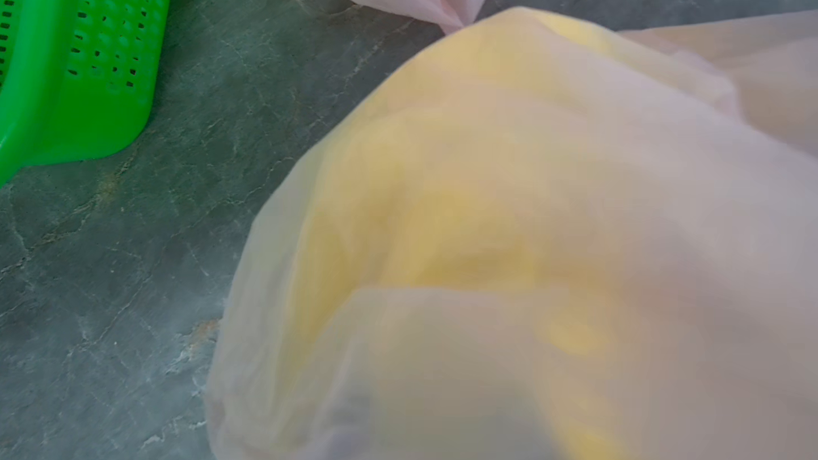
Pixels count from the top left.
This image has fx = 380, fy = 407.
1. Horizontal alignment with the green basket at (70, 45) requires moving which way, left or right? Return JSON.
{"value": "left"}
